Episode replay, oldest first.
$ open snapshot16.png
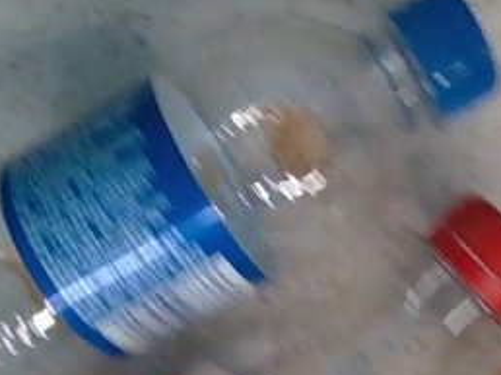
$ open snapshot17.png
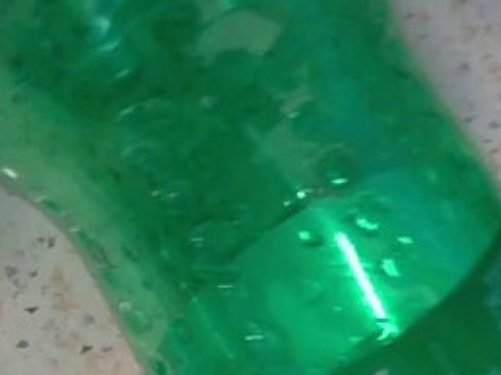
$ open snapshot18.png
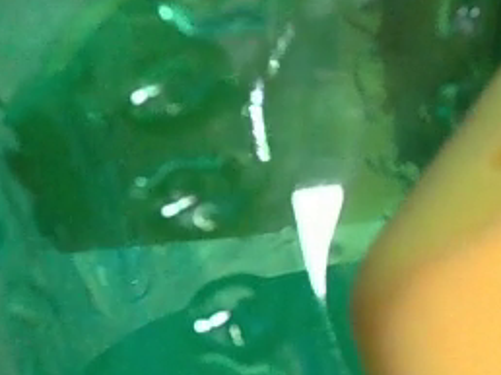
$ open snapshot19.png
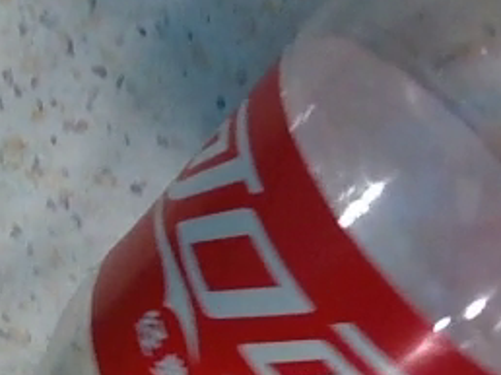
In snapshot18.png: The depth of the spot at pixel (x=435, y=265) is 0.034 metres.
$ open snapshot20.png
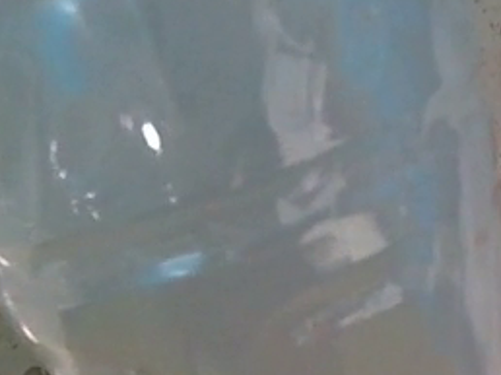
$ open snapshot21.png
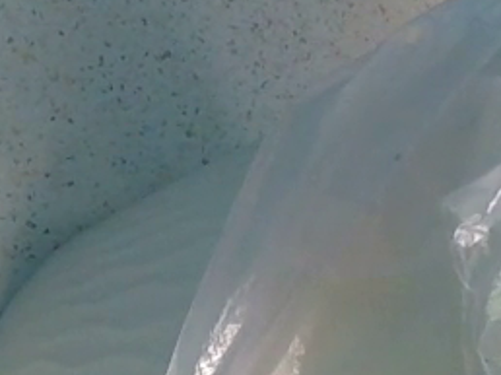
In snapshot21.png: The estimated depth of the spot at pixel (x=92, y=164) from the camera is 0.389 metres.
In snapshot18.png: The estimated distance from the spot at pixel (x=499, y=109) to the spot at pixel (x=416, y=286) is 0.010 metres.
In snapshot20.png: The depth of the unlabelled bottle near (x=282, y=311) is 0.096 metres.
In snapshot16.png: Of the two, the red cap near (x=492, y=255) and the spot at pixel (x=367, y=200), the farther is the spot at pixel (x=367, y=200).
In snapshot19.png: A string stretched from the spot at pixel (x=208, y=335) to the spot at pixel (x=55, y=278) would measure 0.089 metres.
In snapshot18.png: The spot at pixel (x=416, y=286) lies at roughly 0.034 metres from the camera.
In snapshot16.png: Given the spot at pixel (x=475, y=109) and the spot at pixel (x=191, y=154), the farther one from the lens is the spot at pixel (x=475, y=109).
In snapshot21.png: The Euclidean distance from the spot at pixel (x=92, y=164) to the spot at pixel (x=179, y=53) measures 0.084 metres.
